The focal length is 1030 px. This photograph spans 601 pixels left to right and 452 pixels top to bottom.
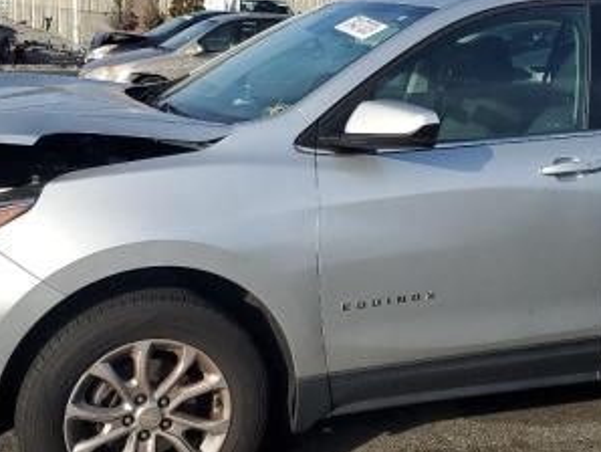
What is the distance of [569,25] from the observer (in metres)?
3.98

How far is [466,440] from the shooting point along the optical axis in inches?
164

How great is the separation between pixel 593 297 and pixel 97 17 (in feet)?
117

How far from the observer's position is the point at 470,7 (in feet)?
12.6

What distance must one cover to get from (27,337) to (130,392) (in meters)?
0.37

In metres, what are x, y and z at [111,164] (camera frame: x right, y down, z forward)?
(-0.63, -0.21, 3.50)

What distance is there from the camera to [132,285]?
336 cm

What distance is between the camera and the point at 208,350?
3.39 metres

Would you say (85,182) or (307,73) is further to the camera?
(307,73)

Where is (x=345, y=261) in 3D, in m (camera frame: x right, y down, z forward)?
(0.16, 0.12, 3.47)

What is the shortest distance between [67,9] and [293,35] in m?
38.1

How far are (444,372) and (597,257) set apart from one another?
0.74 meters

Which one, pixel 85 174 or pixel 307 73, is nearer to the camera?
pixel 85 174

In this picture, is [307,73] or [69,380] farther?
[307,73]

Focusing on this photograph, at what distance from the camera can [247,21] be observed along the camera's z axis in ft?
54.7

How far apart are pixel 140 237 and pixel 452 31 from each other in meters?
1.40

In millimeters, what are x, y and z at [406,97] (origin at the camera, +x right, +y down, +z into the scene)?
(383, -462, 3682)

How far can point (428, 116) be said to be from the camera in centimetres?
336

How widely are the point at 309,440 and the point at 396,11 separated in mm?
1760

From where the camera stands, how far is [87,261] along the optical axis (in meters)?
3.22

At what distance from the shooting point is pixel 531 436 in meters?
4.20
